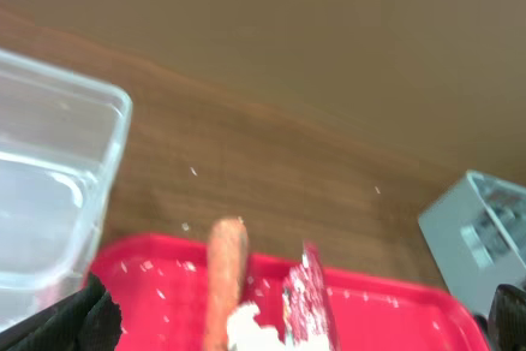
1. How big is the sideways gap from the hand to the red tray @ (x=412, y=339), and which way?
112 mm to the right, roughly.
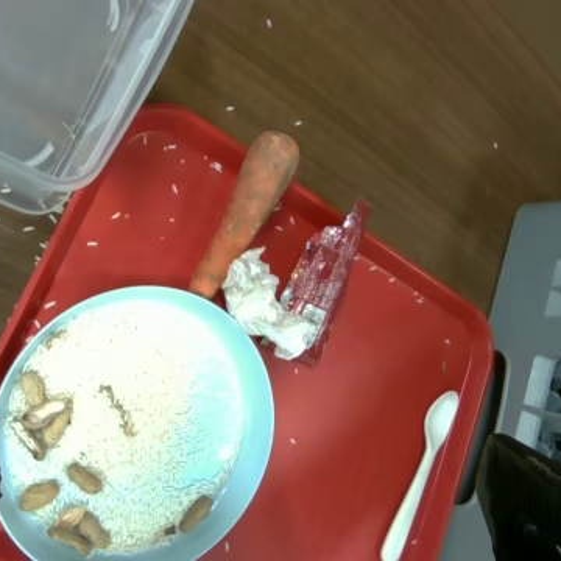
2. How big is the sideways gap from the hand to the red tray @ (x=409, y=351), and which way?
152 mm to the right, roughly.
